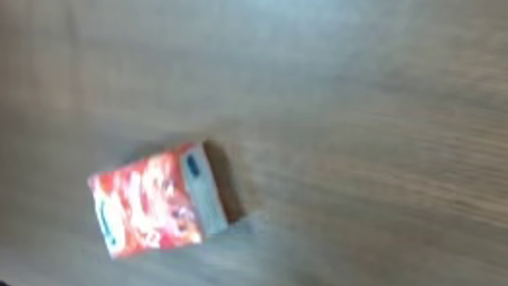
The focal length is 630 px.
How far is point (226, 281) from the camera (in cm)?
36.2
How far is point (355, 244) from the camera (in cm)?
31.7
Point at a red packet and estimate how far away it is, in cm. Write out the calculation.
Location: (156, 195)
Endpoints: (142, 160), (172, 248)
Apparent span = √((172 − 142)² + (248 − 160)²) = 93 px
Actual span ≈ 5.0 cm
Depth = focal length × actual span ÷ apparent span = 630 × 5.0 ÷ 93 = 33.9 cm
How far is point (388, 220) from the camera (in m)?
0.305
